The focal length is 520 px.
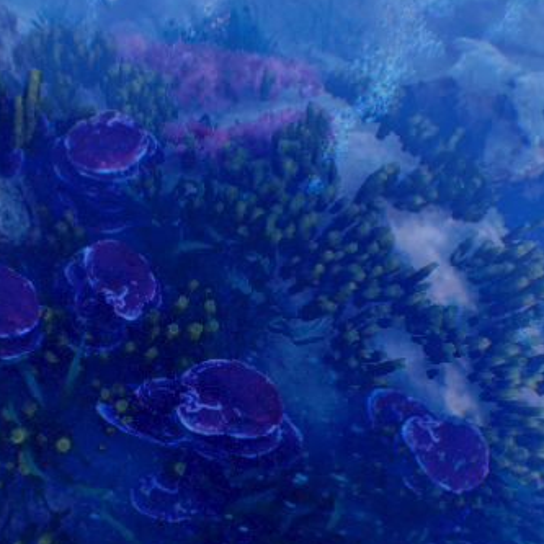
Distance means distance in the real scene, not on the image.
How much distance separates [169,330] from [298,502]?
2.11 meters

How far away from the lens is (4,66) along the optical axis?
6.09m

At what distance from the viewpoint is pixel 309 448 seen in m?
6.07

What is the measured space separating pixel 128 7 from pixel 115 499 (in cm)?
1104

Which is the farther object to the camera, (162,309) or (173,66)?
(173,66)

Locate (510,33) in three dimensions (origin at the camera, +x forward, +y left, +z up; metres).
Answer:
(11.87, -4.34, 4.35)

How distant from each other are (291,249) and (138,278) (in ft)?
7.86

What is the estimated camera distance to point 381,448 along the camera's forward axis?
5.86m

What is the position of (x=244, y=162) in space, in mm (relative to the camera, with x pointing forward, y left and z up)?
(7780, 460, 1476)

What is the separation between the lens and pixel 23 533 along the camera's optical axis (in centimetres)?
418

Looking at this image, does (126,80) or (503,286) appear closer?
(503,286)

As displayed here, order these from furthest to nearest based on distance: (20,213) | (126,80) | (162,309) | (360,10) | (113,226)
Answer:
(360,10) > (126,80) > (113,226) > (162,309) > (20,213)

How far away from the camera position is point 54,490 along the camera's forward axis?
468 centimetres

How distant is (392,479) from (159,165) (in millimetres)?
4828

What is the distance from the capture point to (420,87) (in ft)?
34.1

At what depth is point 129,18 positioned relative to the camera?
41.0ft

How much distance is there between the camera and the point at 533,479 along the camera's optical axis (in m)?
7.97

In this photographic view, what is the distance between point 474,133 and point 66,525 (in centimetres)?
915

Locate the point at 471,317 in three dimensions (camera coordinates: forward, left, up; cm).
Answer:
(816, -278, -75)

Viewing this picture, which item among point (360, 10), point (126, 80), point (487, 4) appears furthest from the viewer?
point (360, 10)

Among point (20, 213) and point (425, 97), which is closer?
point (20, 213)

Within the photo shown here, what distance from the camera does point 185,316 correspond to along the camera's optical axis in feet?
18.3

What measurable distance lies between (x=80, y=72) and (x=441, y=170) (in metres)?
6.18
